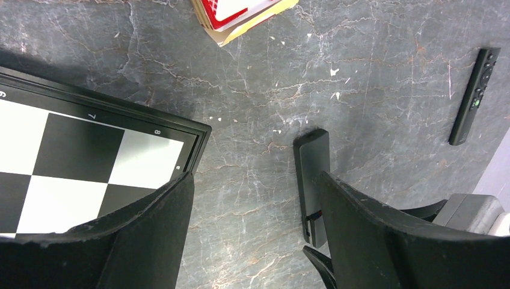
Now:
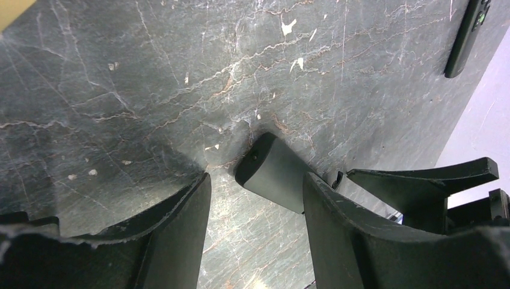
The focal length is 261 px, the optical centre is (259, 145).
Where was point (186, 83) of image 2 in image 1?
[276, 87]
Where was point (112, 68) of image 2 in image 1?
[248, 68]
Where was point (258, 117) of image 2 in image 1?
[306, 121]
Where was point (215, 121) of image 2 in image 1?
[283, 114]
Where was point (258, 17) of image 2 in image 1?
[319, 62]
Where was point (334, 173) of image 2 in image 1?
hidden
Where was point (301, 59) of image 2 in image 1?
[338, 93]
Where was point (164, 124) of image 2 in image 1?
[259, 105]
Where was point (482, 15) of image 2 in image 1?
[477, 100]
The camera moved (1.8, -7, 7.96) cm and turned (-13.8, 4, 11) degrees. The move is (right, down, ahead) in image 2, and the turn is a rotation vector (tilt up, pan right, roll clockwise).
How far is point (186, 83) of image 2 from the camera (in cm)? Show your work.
Same point in image 1: (276, 87)
Lens distortion: small
Corrected for the turn = (276, 87) rotated by (13.8, -4, -11) degrees = (240, 16)
Shift in y = 16 − 83 = -67 px
Pixels from centre = 16 − 145 = -129 px
Depth = (focal length × move down − pixels from centre × move ahead) ÷ shift = (261 × (-7) − (-129) × 7.96) ÷ (-67) = (-1827 − (-1026.84)) ÷ (-67) = -800.16 ÷ (-67) = 11.9 cm
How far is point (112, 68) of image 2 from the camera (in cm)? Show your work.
Same point in image 1: (248, 68)
Lens distortion: small
Corrected for the turn = (248, 68) rotated by (13.8, -4, -11) degrees = (205, -2)
Shift in x = 205 − 112 = 93 px
Pixels from centre = 205 − 259 = -54 px
Depth = (focal length × move right − pixels from centre × move ahead) ÷ shift = (261 × 1.8 − (-54) × 7.96) ÷ 93 = (469.8 − (-429.84)) ÷ 93 = 899.64 ÷ 93 = 9.7 cm
